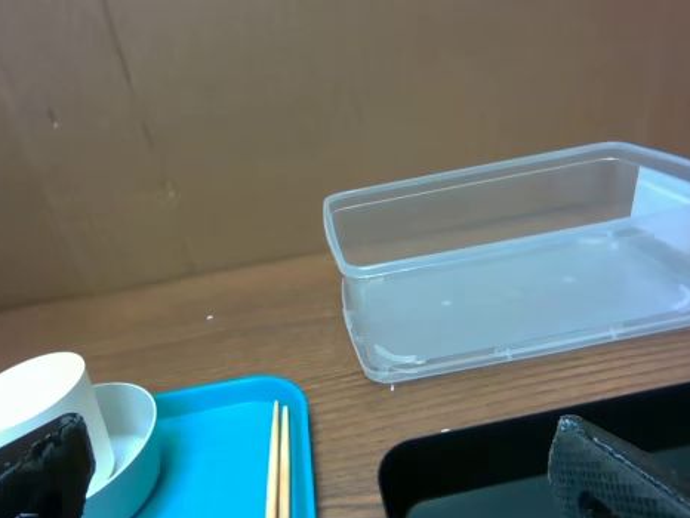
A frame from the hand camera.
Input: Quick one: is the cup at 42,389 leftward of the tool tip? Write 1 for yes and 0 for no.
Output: 1
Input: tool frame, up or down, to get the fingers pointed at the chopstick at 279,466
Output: You'd move down.
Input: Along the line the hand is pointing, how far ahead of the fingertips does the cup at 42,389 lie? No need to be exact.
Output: I'd say 17 centimetres.
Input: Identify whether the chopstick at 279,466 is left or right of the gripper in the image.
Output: It's left for the chopstick at 279,466.
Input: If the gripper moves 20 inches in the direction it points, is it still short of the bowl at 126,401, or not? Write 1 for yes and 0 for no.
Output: 0
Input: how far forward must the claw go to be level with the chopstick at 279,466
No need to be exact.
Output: It's 16 centimetres.
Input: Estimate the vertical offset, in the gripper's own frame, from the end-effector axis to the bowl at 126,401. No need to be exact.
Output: The gripper should go 17 centimetres down.
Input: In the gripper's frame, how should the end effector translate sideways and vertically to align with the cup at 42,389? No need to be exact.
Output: Shift 18 centimetres left and 13 centimetres down.
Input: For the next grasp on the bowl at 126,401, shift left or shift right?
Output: From what I can see, left.
